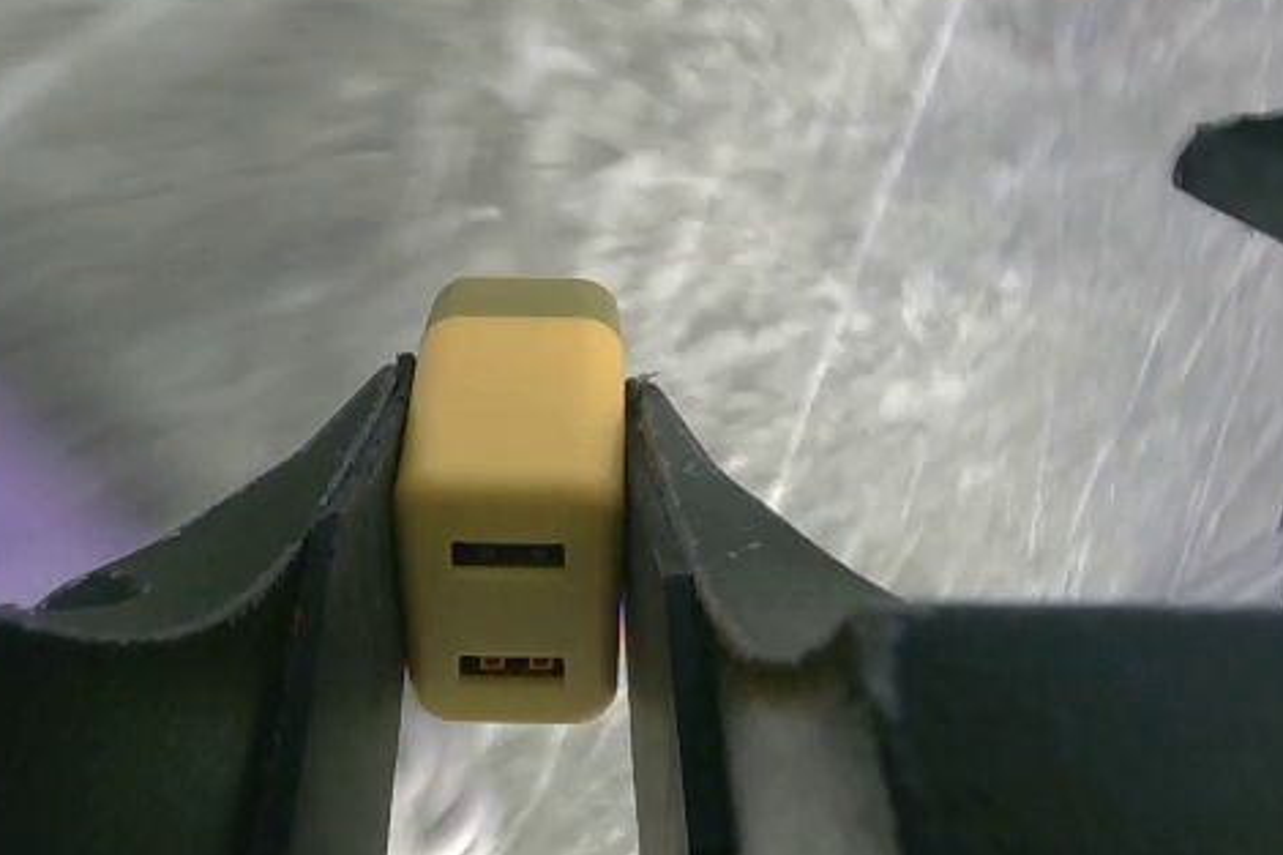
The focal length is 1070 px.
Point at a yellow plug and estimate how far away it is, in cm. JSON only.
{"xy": [511, 457], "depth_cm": 11.4}
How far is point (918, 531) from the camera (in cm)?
39.7
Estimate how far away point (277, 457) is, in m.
0.230
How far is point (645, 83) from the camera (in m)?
0.267
